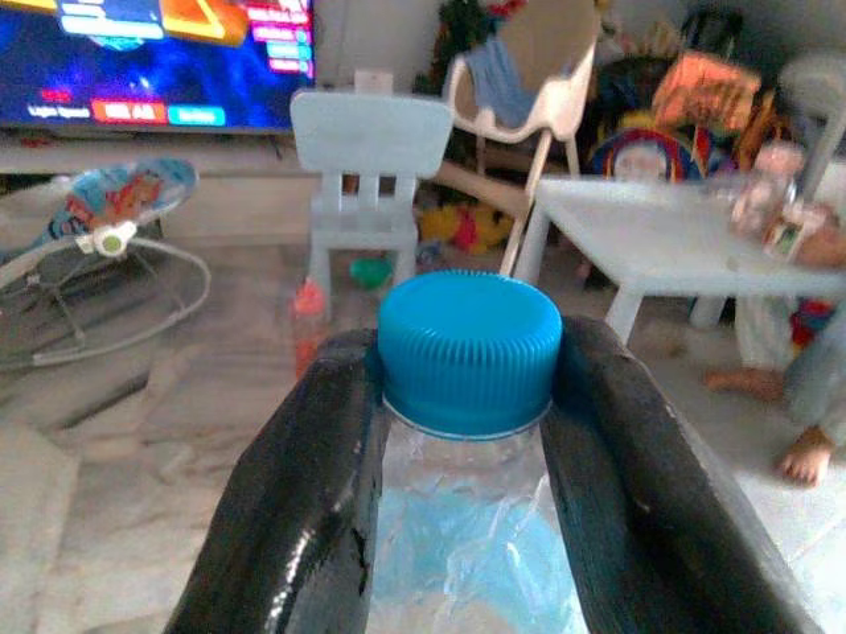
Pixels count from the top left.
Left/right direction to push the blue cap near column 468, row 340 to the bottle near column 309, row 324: left.
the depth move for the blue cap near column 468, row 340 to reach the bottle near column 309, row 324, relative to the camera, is farther
